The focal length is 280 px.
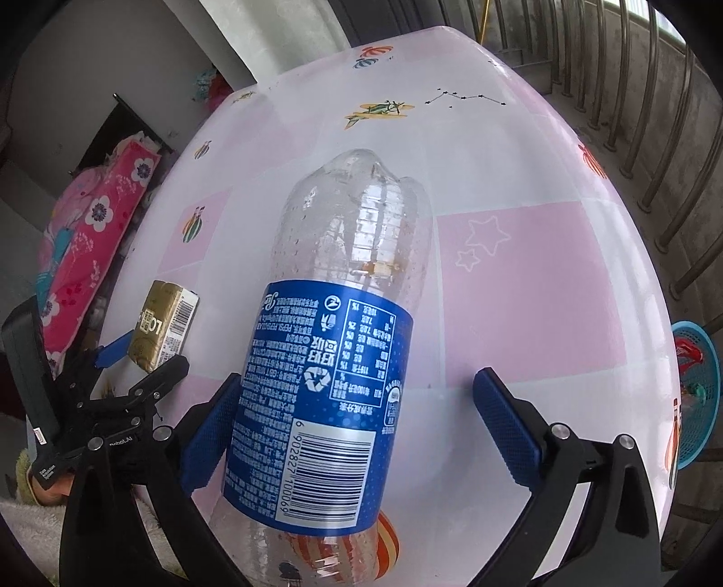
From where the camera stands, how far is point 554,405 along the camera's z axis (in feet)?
0.300

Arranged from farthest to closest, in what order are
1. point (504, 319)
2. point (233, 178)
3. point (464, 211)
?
point (233, 178) > point (464, 211) > point (504, 319)

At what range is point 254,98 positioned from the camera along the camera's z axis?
1.350 ft

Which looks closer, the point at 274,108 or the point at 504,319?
the point at 504,319

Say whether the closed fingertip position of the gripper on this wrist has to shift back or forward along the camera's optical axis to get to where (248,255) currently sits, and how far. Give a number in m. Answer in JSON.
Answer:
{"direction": "forward", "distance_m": 0.070}

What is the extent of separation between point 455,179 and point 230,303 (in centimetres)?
17.6

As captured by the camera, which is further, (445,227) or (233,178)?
(233,178)

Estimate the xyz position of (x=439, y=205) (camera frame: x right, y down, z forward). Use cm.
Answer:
(4.9, -5.6, 15.6)

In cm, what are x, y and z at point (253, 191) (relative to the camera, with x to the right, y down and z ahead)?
(-10.0, -10.2, 23.8)

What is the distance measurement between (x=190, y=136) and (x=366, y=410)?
7.685ft

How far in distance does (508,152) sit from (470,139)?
32 millimetres

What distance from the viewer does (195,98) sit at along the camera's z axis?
41.42 inches

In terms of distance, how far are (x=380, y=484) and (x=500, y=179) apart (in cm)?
17.3

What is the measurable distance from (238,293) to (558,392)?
202 millimetres

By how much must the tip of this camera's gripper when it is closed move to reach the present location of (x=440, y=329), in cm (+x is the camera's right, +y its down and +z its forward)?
(3.8, -2.2, -0.3)

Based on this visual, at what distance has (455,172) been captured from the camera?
0.532 feet

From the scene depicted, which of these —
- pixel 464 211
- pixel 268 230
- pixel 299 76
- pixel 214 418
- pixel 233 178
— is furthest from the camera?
pixel 299 76

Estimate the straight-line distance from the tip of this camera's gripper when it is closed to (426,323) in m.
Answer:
0.040

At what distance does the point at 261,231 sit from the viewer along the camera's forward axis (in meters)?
0.205

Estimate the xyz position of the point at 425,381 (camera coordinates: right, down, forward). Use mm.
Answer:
(31, 38, 119)

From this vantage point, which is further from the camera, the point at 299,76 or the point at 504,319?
the point at 299,76

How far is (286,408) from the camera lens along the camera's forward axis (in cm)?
6.6

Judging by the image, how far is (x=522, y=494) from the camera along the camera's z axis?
8.0 centimetres

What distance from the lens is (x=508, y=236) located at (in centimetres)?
13.1

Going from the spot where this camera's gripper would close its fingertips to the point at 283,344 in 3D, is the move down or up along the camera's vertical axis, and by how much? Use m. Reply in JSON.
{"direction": "up", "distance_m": 0.024}

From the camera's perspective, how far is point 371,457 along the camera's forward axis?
0.220ft

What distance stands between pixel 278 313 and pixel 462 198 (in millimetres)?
130
